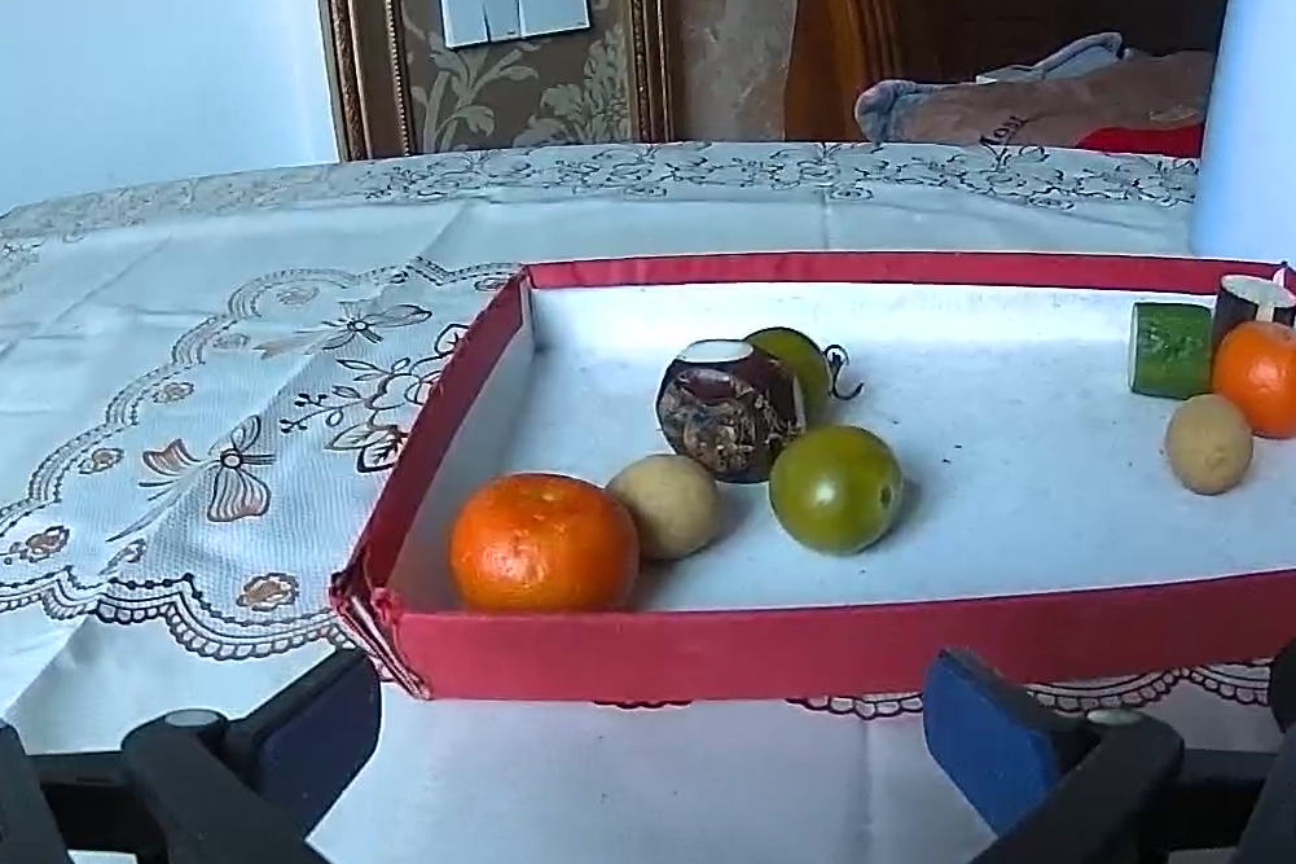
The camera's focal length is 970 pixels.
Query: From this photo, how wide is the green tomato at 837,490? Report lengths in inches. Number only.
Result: 1.4
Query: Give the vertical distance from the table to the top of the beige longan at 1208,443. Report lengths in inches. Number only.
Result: 1.1
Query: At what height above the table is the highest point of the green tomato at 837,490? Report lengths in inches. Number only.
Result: 1.3
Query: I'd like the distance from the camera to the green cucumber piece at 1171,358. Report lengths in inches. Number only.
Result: 11.9
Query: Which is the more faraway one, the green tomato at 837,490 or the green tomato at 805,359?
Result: green tomato at 805,359
